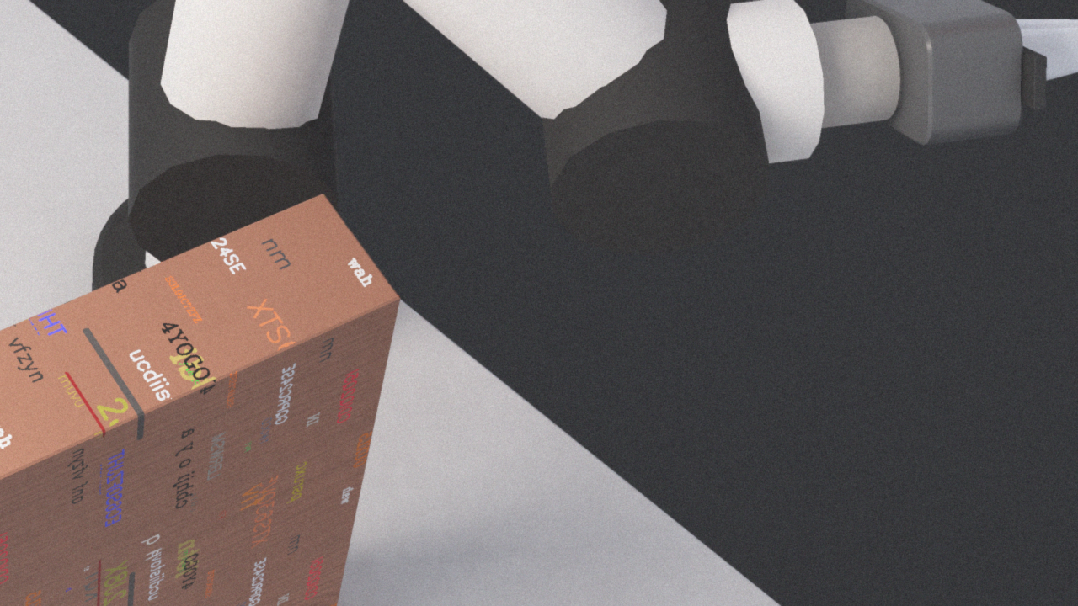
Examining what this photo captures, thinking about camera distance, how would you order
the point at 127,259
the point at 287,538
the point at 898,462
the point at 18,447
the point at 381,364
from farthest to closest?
the point at 898,462
the point at 127,259
the point at 287,538
the point at 381,364
the point at 18,447

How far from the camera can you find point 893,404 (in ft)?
7.900

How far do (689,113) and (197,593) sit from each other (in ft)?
0.939

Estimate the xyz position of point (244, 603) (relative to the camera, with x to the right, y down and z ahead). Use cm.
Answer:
(-12.6, 12.9, 103.1)

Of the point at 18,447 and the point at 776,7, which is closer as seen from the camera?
the point at 18,447

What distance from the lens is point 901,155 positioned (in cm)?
260.1

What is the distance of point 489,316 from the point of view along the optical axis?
2388 mm

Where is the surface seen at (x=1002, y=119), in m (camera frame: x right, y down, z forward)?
(0.206, -0.082, 1.068)

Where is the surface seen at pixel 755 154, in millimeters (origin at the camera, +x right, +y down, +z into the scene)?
(93, -64, 1027)

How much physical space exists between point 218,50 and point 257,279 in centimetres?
17.8

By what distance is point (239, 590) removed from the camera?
1.017 m

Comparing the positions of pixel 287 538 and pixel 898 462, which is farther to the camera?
pixel 898 462

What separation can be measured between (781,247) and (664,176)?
147.9 cm

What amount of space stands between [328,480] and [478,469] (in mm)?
235

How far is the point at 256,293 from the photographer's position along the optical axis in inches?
34.90

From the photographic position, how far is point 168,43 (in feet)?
3.622

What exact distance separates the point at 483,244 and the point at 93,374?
1.589 meters

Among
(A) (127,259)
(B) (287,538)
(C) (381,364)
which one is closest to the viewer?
(C) (381,364)

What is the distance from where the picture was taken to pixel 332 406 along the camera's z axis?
0.933 metres

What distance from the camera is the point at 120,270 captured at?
1202mm

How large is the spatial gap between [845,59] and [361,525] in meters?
0.332

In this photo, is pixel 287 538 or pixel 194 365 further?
pixel 287 538

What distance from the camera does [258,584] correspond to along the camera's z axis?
1023mm
